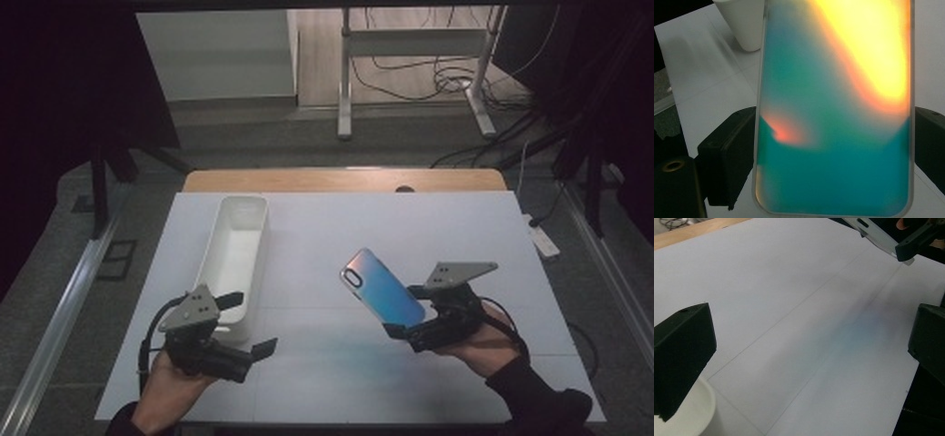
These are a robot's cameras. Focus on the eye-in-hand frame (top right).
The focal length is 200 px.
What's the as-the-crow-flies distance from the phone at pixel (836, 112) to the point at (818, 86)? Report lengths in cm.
Around 1.3 centimeters, point to point.
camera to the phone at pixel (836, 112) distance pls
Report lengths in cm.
The phone at pixel (836, 112) sits about 8.1 centimeters away.
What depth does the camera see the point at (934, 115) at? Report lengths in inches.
Approximately 3.1 inches.
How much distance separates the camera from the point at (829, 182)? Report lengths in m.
It's 0.080 meters away.
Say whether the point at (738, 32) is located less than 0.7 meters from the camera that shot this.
yes
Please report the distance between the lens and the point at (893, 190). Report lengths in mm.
I'd estimate 77 millimeters.
